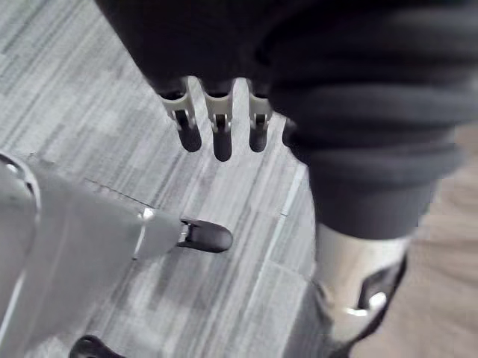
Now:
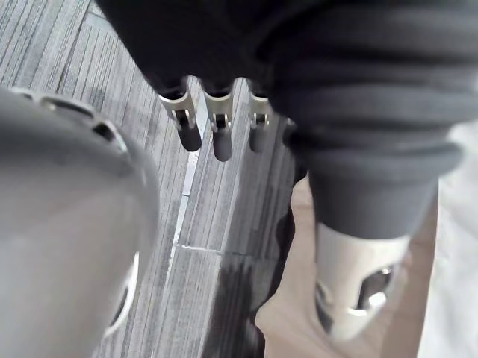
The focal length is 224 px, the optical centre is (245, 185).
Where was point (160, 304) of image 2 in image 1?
[245, 313]
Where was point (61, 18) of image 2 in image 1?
hidden
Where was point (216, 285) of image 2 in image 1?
[299, 313]
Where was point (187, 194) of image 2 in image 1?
[285, 213]
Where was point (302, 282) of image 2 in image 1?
[413, 325]
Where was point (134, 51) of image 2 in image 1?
on the gripper
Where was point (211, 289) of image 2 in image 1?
[293, 316]
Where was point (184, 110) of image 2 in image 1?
on the gripper
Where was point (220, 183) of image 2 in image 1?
hidden
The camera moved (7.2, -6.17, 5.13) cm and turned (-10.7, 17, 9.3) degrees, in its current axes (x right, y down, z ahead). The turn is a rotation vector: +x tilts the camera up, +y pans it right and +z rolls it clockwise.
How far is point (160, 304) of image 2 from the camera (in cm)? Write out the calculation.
Same point in image 1: (245, 313)
Lens distortion: small
Without the rotation = (245, 313) rotated by (10.7, -17, -9.3) degrees = (196, 269)
Disparity in x = 196 - 160 = 36 px
Pixels from centre = 196 - 245 = -49 px
Depth = (focal length × move right - pixels from centre × move ahead) / disparity = (224 × 7.2 - (-49) × 5.13) / 36 = (1612.8 - (-251.37)) / 36 = 1864.17 / 36 = 51.8 cm
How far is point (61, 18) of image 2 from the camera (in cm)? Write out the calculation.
Same point in image 1: hidden, so can't triangulate
Depth by eye ≈ 45.1 cm
